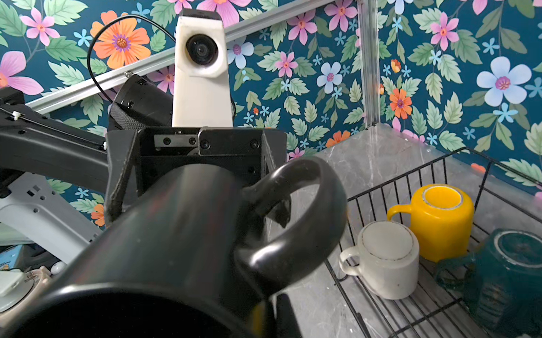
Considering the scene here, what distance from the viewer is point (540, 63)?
0.42m

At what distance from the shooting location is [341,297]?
1.422 ft

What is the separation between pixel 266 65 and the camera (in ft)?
2.27

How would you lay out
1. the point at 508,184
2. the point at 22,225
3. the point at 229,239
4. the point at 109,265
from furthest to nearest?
the point at 508,184, the point at 22,225, the point at 229,239, the point at 109,265

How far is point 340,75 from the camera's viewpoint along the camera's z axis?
0.78 m

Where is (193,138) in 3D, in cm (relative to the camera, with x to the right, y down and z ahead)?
(-6.4, -2.3, 20.1)

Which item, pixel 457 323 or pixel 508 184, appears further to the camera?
pixel 508 184

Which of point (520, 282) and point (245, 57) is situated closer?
point (520, 282)

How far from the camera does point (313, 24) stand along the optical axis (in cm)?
68.6

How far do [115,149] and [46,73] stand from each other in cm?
58.3

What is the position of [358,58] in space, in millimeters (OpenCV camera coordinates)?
(273, -323, 777)

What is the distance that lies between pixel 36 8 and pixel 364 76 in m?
0.84

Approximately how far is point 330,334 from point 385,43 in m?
0.70

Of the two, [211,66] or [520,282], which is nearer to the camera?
[211,66]

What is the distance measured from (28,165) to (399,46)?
0.79 metres

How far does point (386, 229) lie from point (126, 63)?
0.65 metres

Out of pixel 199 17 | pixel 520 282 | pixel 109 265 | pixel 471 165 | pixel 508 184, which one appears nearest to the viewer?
pixel 109 265

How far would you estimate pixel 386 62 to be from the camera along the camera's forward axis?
0.73 metres

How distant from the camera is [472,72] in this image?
0.52m

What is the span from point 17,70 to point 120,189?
0.64 metres

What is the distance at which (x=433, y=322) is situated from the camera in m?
0.37

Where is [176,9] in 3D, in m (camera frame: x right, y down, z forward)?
(-0.223, -0.351, 0.565)

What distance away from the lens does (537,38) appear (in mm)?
410
